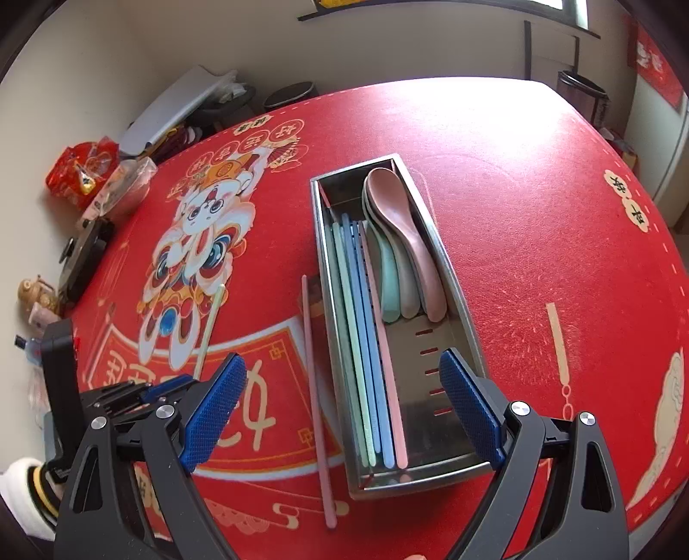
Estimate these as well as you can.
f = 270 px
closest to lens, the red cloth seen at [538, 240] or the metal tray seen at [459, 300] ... The metal tray
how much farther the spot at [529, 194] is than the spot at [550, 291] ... 4.9 cm
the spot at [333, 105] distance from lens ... 43.6 cm
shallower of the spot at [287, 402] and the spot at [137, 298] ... The spot at [287, 402]
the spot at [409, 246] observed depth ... 20.1 cm
